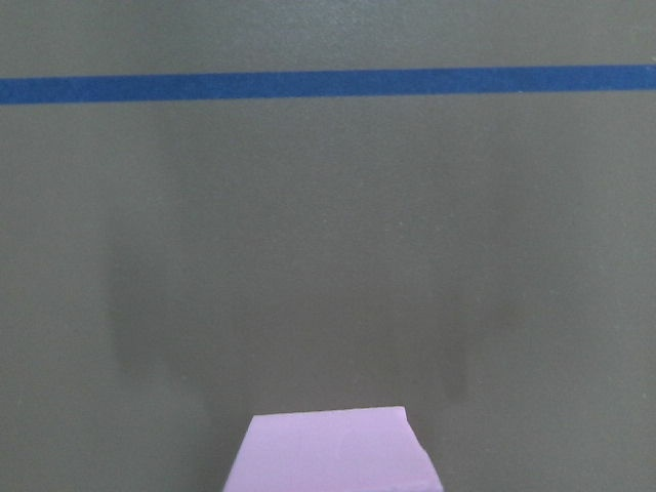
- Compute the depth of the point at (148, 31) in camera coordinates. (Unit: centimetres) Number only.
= 18.8
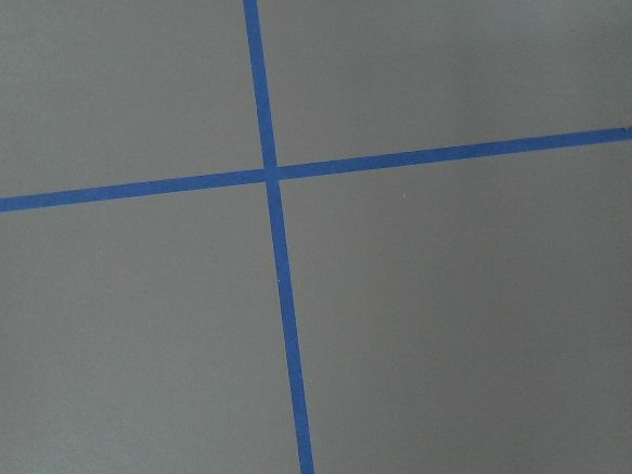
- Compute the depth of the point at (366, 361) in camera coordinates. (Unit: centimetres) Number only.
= 37.7
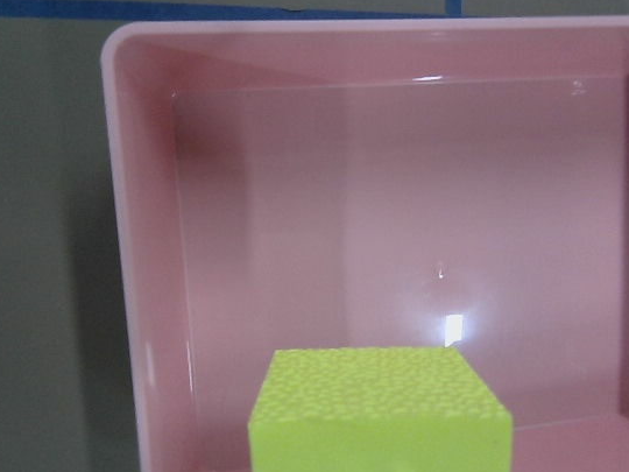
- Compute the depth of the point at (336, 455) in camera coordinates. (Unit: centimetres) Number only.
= 11.5
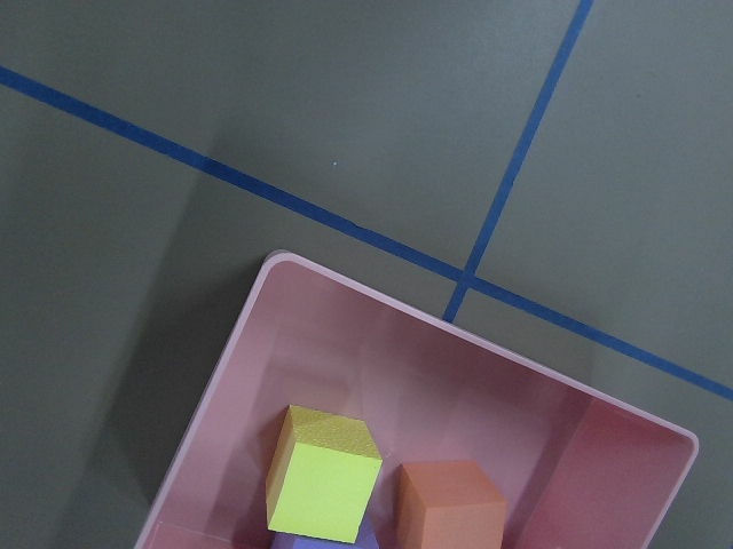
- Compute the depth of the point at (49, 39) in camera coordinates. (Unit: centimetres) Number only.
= 32.7
